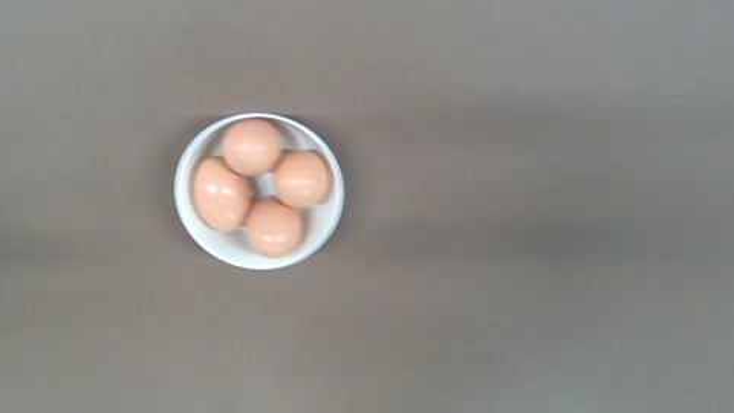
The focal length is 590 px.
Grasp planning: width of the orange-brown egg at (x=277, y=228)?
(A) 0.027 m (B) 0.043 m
(B)

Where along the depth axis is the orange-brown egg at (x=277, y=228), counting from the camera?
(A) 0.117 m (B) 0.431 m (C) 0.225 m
(B)

